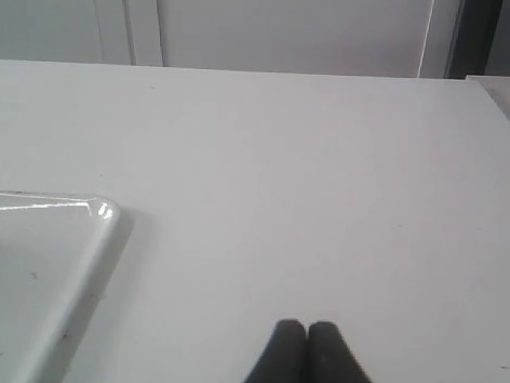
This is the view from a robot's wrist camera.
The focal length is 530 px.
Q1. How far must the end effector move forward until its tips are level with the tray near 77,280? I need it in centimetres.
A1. 24.1 cm

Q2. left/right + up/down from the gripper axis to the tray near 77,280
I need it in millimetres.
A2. left 157 mm / down 103 mm

